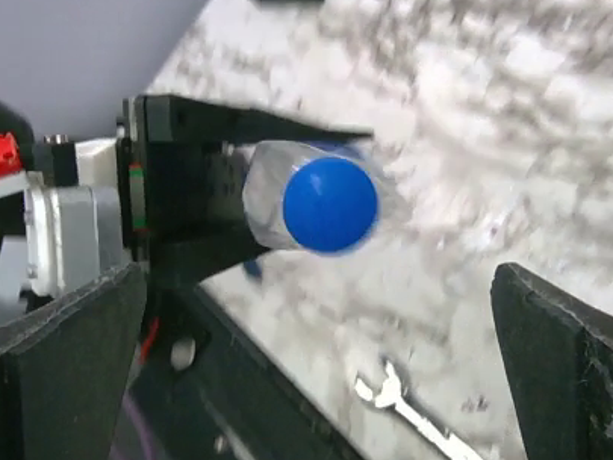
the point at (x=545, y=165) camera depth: 47.2 cm.
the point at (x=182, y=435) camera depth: 58.9 cm.
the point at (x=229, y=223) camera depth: 30.7 cm.
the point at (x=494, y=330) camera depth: 45.6 cm.
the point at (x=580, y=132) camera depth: 46.4 cm.
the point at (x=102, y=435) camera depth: 12.7 cm.
